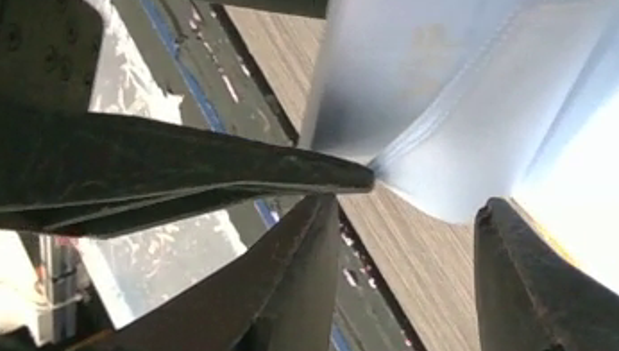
distance to the point at (424, 282) minus distance to the point at (483, 188) (mm) = 100
camera distance the point at (440, 346) minus the point at (415, 49) (mm) = 130
the point at (68, 124) distance from lens (mm) = 150
dist the point at (483, 188) to the point at (440, 346) (mm) = 125
Euclidean the point at (68, 124)–the point at (424, 282) (mm) = 179
the point at (281, 38) depth from viewpoint (mm) = 322
